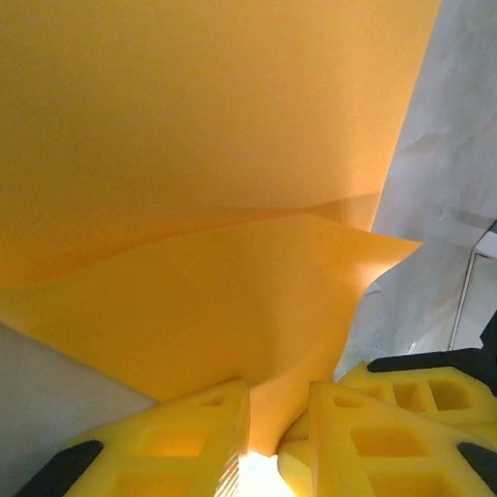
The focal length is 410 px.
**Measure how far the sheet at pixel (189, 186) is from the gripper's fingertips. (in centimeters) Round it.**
6

